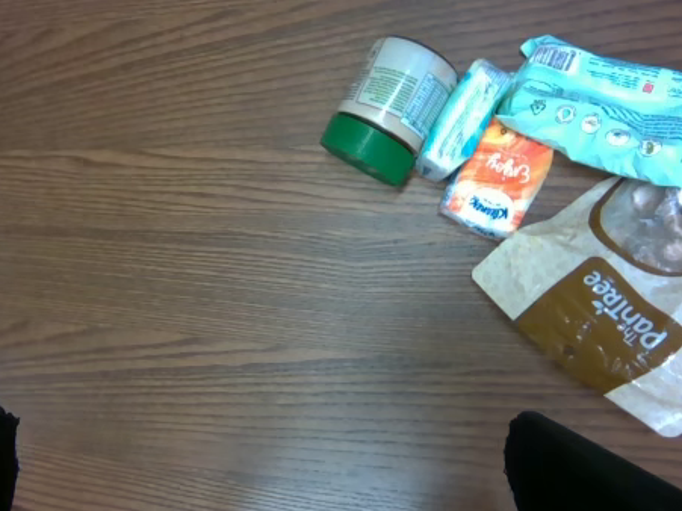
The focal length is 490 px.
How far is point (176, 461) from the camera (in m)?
0.424
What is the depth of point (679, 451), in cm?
32.3
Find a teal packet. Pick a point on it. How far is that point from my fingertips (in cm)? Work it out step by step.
Where the fingertips would meet: pixel (271, 435), depth ≈ 9.5 cm
Teal packet: pixel (614, 111), depth ≈ 30.5 cm
Forward = object depth - fingertip depth = 30.5 - 9.5 = 21.0 cm
Right of the fingertips ≈ 21.5 cm
Down from the fingertips ≈ -12.5 cm
Total distance = √(forward² + right² + down²) = √(21.0² + 21.5² + (-12.5)²) = 32.5 cm
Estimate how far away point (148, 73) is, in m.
0.438
